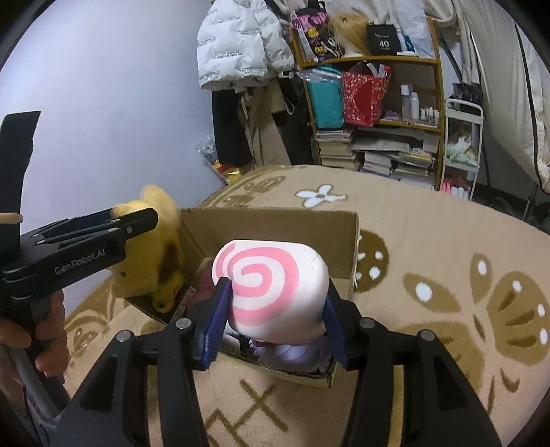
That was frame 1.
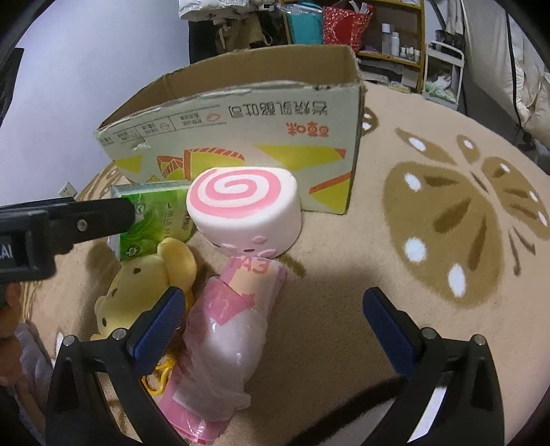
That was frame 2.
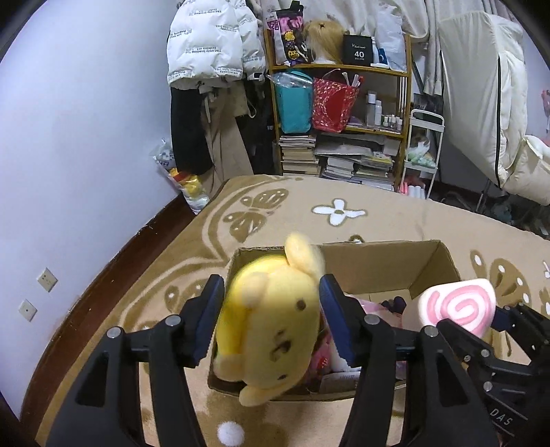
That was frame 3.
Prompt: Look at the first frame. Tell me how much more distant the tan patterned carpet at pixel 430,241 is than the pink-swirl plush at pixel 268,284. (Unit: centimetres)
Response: Roughly 16.4 cm.

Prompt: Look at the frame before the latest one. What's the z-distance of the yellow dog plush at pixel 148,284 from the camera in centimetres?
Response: Roughly 12.0 cm.

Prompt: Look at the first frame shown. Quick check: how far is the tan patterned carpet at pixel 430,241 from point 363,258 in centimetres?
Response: Just about 12.0 cm.

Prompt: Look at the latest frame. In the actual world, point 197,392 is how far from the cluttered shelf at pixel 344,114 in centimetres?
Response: Just about 106.9 cm.

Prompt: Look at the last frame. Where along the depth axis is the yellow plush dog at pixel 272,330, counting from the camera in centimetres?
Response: Its depth is about 10.0 cm.

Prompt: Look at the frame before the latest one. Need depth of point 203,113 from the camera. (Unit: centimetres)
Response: 11.3 cm from the camera.

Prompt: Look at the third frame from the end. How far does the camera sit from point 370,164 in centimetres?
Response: I'd say 100.6 cm.

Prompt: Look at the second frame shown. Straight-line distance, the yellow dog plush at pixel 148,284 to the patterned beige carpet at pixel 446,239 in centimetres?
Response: Just about 23.7 cm.

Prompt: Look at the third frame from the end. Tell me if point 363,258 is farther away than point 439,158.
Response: no

